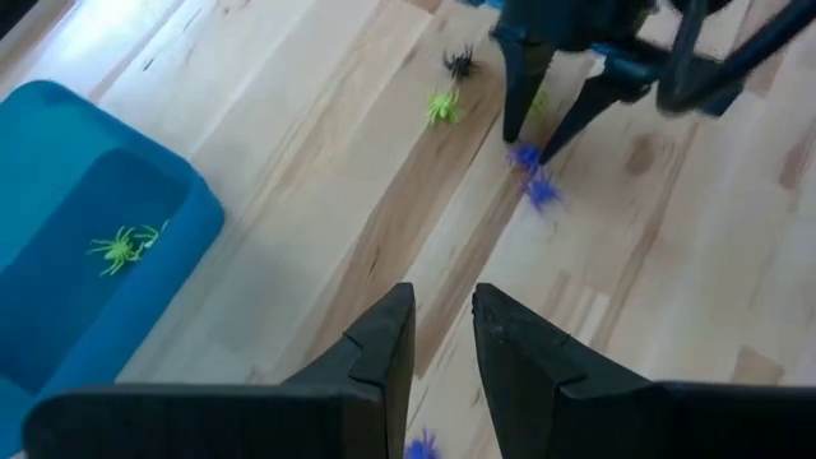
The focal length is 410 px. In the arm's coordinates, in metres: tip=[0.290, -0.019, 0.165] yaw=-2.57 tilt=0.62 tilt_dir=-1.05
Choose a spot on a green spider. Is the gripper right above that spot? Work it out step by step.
Green spider: at (443, 110)
Where the gripper would land: (416, 331)
Error right in the picture ≈ 0.020 m
Error up in the picture ≈ 0.164 m
Picture right, in the arm's axes = (cos(yaw), sin(yaw)) = (cos(-2.57), sin(-2.57)) = (-0.841, -0.541)
Picture up, in the arm's axes = (-sin(yaw), cos(yaw)) = (0.541, -0.841)
Move = error right × picture right + error up × picture up = 0.020 × (-0.841, -0.541) + 0.164 × (0.541, -0.841) = (0.072, -0.149) m
Target = tip + move = (0.290, -0.019) + (0.072, -0.149) = (0.362, -0.168) m
Distance to move = √(0.072² + (-0.149)²) = 0.165 m
Lined up (within 0.02 m)? 0.165 ≥ 0.02, so no
